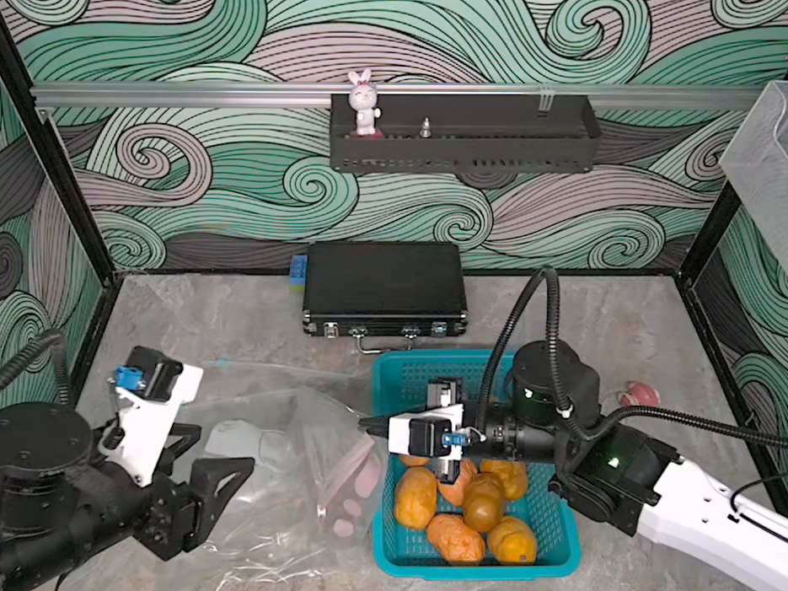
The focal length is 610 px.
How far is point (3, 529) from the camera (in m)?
0.345
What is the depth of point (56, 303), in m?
1.095
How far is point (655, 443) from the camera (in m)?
0.533
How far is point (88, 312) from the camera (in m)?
1.219
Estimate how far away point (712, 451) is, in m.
0.980
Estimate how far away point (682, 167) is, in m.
1.098
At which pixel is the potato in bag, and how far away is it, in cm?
(483, 503), 83.6 cm
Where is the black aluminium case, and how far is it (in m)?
(340, 277), 1.166 m
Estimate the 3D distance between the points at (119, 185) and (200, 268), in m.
0.226
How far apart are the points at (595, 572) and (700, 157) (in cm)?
72.9
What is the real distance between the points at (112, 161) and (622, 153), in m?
0.898
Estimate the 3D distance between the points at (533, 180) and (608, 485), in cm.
73.9
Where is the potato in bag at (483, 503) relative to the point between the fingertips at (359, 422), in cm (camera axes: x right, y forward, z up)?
16.5, 20.6, -14.4
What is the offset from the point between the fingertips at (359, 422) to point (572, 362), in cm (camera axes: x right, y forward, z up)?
18.4, -10.7, 6.9
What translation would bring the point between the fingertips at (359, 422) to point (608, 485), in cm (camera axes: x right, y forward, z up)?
20.9, -12.1, -3.2
